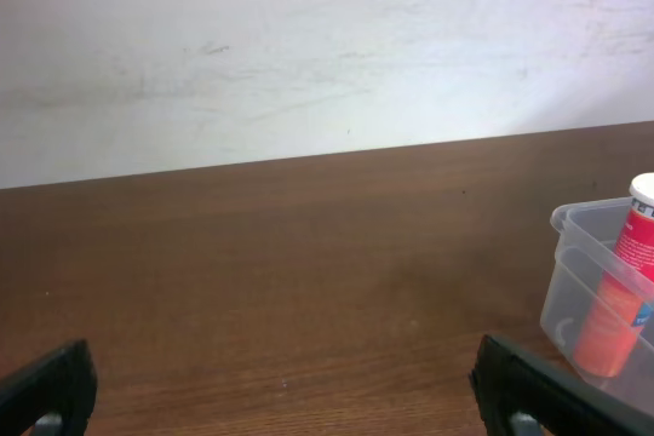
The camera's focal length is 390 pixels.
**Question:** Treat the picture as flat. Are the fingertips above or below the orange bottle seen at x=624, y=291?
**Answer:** below

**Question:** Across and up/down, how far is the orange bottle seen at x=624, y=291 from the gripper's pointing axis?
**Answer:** 0.191 m to the right / 0.061 m down

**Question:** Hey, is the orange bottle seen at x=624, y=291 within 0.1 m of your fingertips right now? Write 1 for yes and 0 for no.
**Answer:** 0

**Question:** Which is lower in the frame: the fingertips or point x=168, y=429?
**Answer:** point x=168, y=429

